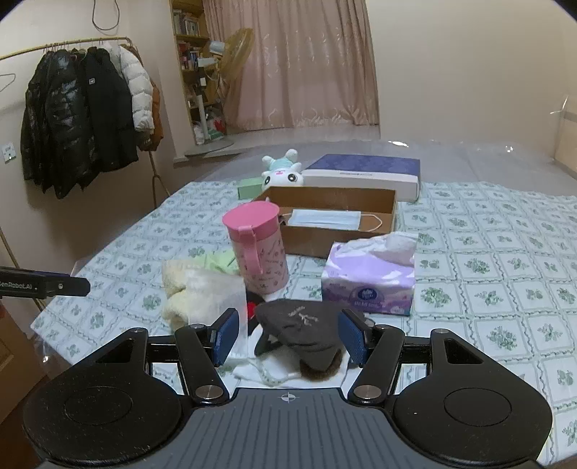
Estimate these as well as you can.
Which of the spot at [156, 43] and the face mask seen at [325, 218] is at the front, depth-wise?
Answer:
The face mask seen at [325, 218].
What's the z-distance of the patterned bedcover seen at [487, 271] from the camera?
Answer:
About 39.9 cm.
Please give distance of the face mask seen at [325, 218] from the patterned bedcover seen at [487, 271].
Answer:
About 39.3 cm.
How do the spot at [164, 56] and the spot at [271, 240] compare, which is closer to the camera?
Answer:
The spot at [271, 240].
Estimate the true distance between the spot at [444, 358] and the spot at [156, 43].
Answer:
About 227.9 cm.
